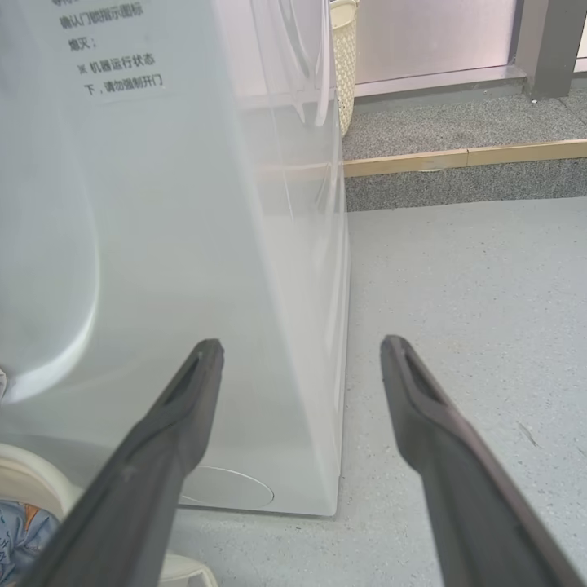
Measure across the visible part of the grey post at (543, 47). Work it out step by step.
True size ≈ 13.1 cm
Opposite edges: (517, 44), (577, 51)
Apparent size = √((577 − 517)² + (51 − 44)²) = 60 px
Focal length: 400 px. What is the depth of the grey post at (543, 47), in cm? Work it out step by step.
Distance from the camera = focal length × true size ÷ apparent size = 400 × 13.1 ÷ 60 = 87.3 cm
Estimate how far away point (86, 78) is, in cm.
13.7
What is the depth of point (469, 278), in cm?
69.2
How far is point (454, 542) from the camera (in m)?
0.064
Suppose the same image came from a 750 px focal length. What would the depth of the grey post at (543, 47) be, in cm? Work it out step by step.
Distance from the camera = focal length × true size ÷ apparent size = 750 × 13.1 ÷ 60 = 163.8 cm
